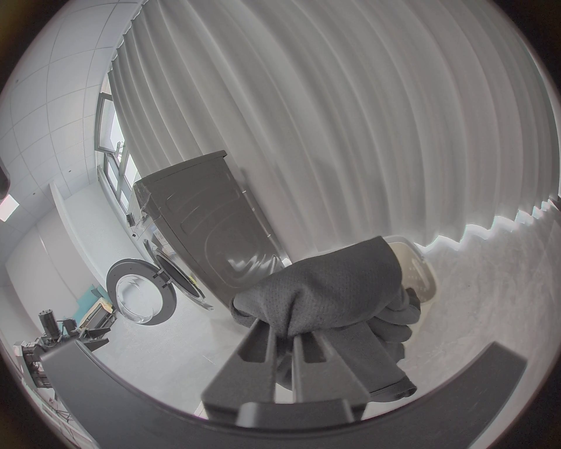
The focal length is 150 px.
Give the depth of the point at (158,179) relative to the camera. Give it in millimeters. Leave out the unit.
361
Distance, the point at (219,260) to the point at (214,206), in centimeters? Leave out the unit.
19.4
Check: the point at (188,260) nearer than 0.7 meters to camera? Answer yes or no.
Yes
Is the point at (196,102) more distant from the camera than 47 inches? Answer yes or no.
No
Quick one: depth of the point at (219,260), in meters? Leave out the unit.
0.497
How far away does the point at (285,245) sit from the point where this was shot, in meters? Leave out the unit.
0.965
